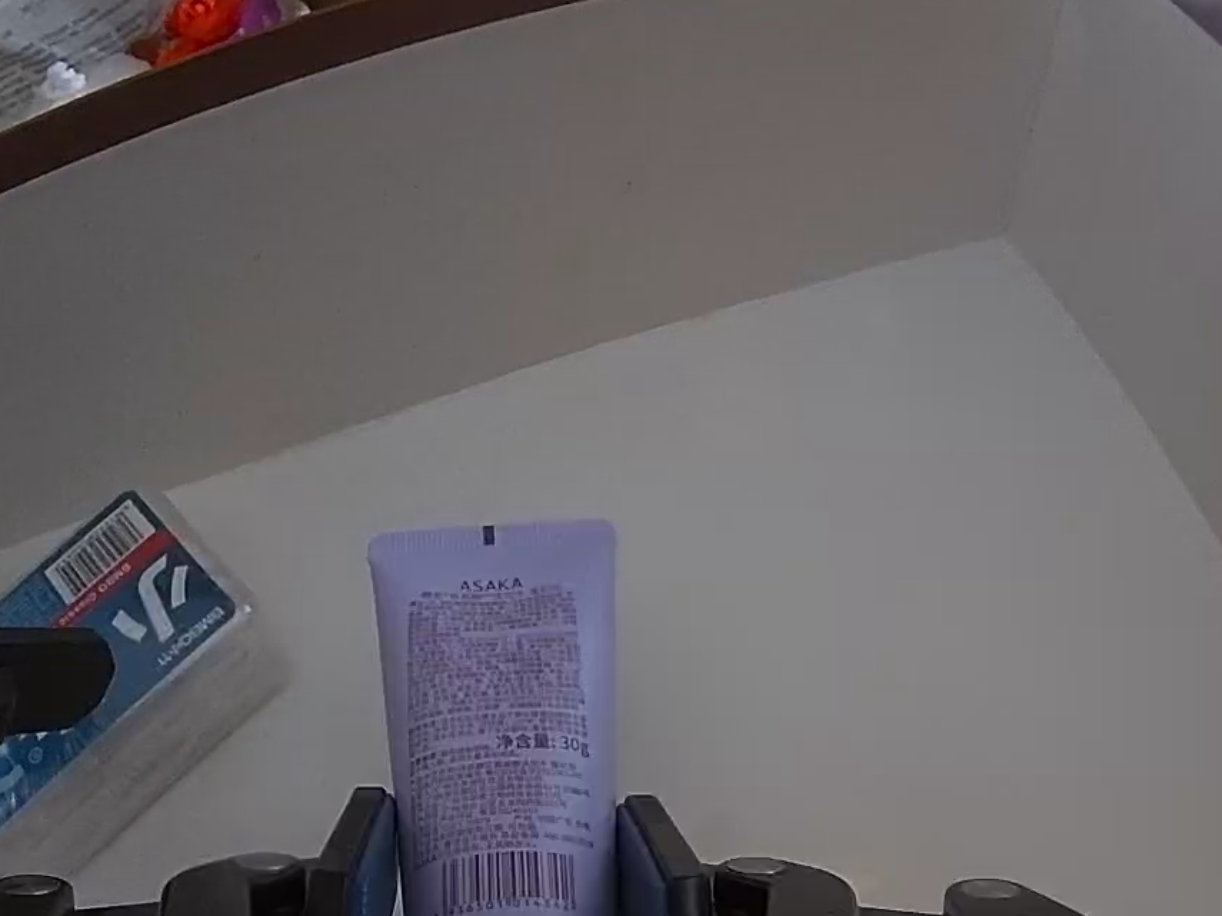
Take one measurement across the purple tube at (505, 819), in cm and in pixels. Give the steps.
True span ≈ 2.7 cm
Opposite edges: (402, 824), (614, 815)
Span in pixels = √((614 - 402)² + (824 - 815)²) = 212 px
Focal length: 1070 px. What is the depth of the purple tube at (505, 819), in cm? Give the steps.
Depth = focal length × true span / span in pixels = 1070 × 2.7 / 212 = 13.6 cm
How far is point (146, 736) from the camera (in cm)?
21.9
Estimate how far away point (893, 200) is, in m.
0.256
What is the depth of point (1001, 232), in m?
0.276
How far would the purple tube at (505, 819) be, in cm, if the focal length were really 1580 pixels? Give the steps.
Depth = focal length × true span / span in pixels = 1580 × 2.7 / 212 = 20.1 cm
